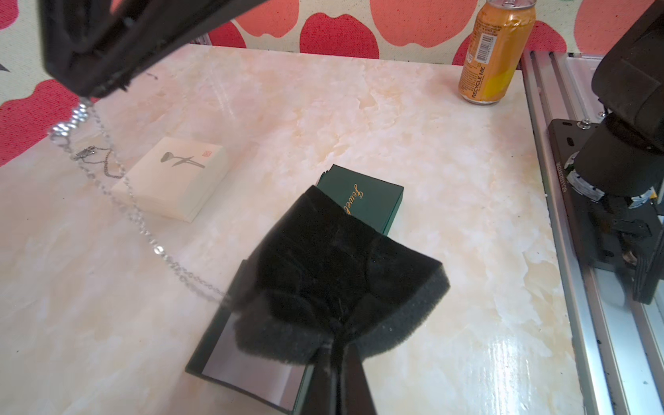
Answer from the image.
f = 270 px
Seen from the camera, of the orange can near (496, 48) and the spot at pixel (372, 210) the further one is the orange can near (496, 48).
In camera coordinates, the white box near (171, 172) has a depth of 12 inches.
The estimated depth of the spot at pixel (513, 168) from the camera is 12 inches.
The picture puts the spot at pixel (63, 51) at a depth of 3 inches.
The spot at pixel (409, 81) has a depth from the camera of 17 inches.
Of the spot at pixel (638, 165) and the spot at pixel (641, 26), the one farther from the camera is the spot at pixel (638, 165).
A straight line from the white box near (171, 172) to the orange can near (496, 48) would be 16 inches long.
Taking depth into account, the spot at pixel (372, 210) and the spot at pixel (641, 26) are 9 inches apart.
